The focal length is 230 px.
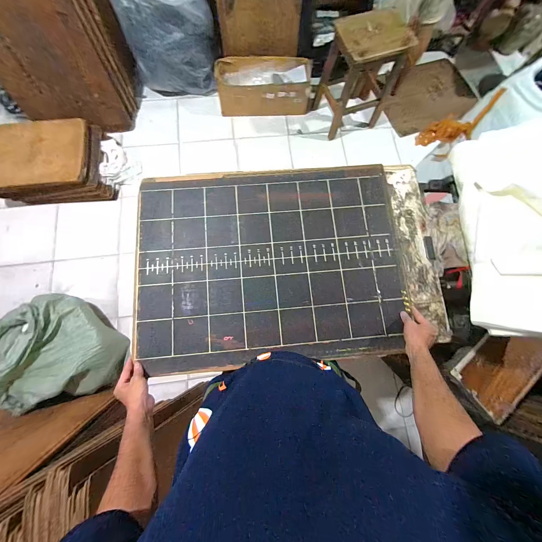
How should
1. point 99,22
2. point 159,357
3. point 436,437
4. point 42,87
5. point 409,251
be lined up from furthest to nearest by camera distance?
point 42,87, point 99,22, point 409,251, point 159,357, point 436,437

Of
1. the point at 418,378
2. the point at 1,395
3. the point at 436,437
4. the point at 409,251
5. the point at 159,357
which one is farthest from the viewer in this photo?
the point at 1,395

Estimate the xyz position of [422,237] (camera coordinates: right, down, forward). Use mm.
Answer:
(500, -111, 755)

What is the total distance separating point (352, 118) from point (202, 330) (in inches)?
71.65

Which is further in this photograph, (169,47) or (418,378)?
(169,47)

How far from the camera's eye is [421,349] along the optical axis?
54.0 centimetres

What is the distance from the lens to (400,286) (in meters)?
0.689

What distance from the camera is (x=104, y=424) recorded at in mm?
1035

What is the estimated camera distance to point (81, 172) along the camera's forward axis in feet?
4.631

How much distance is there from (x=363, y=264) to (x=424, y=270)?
21.3 cm

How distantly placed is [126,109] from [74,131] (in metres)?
0.379

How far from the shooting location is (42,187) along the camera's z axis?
4.538ft

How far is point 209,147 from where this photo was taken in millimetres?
1691

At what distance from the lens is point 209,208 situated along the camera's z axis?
2.366ft

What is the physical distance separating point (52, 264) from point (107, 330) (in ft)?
2.208

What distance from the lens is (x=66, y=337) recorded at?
1143 mm

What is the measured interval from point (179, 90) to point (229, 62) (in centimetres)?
44.1

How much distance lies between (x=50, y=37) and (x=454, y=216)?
213.3 cm

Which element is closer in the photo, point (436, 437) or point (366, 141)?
point (436, 437)

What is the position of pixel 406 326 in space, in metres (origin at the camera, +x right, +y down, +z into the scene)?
(0.360, 0.148, 0.612)

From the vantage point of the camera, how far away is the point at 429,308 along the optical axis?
707 millimetres

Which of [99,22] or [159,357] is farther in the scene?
[99,22]

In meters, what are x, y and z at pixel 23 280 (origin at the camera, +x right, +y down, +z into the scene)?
(-1.539, 0.057, 1.430)
